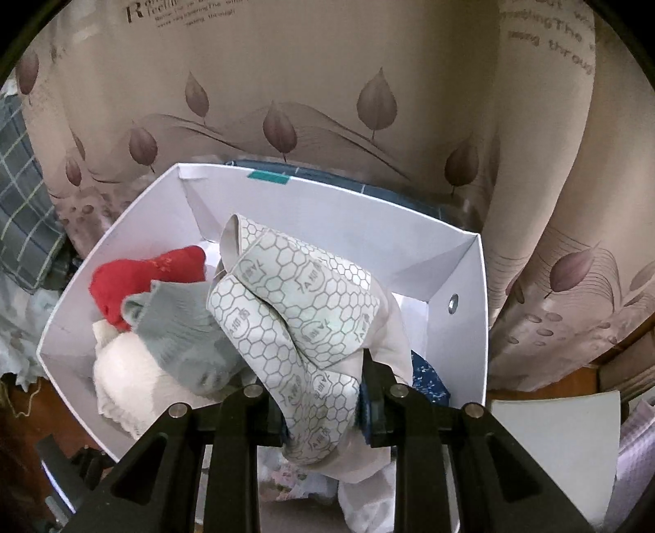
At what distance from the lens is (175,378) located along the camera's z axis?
0.12 metres

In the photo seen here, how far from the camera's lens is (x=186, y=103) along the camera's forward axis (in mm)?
303

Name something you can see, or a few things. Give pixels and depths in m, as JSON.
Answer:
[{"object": "white box", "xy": [410, 245], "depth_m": 0.207}, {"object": "red garment", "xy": [139, 279], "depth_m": 0.148}, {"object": "grey sock", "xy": [184, 327], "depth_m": 0.127}]

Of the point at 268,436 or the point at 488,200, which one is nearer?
the point at 268,436

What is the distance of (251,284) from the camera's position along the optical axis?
77 mm

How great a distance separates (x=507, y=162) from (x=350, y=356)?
0.20 meters

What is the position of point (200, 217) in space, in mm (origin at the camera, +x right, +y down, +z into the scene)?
(-145, -69, 261)

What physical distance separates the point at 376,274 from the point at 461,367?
130 mm

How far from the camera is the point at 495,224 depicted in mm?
190

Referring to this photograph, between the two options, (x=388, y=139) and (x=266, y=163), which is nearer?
(x=388, y=139)

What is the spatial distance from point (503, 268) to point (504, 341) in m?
0.29

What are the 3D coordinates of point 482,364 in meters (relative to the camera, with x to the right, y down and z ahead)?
(0.090, 0.050, 0.119)

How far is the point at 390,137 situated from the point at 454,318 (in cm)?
25.1

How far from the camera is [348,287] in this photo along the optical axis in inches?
3.63

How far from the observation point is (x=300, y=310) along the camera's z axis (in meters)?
0.08

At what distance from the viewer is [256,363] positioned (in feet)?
0.24

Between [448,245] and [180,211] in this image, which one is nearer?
[448,245]

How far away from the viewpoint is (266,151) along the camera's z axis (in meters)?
0.39
